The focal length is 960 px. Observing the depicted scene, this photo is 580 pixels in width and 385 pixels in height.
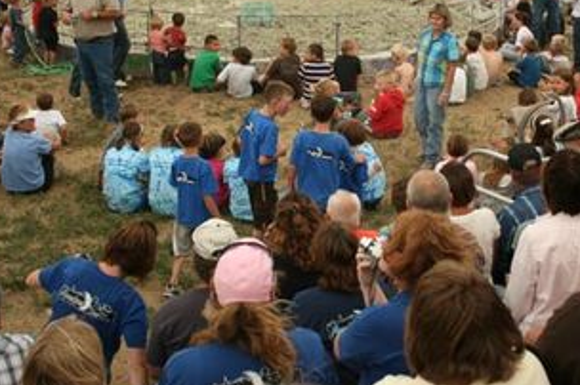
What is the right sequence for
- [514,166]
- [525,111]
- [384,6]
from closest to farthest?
[514,166]
[525,111]
[384,6]

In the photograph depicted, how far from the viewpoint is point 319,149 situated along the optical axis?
8.14 metres

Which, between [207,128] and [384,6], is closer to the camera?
[207,128]

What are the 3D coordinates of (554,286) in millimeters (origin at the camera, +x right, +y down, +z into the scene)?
(1173, 422, 4197)

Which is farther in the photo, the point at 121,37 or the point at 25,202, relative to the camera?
the point at 121,37

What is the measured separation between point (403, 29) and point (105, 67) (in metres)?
6.18

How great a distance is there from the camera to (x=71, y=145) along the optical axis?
12.2m

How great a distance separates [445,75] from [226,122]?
12.1 ft

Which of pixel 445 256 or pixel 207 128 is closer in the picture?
pixel 445 256

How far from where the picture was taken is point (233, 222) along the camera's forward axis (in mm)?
9692

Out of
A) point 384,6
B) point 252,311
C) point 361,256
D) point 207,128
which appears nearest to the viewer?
point 252,311

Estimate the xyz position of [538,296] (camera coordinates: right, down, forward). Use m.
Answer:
(1.12, 0.47, 4.25)

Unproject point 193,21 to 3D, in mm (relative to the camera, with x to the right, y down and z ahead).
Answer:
(-1723, -3067, 17249)

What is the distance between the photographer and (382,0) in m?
19.1

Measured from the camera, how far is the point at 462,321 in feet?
8.98

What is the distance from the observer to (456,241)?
4.07 metres

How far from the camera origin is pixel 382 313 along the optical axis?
3.86 metres

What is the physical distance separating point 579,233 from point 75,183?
764 cm

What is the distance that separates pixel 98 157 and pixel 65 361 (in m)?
8.58

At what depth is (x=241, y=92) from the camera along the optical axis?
44.8ft

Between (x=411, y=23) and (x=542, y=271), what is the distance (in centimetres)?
1322

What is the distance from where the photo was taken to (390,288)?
526 cm

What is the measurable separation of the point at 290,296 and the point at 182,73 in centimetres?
977
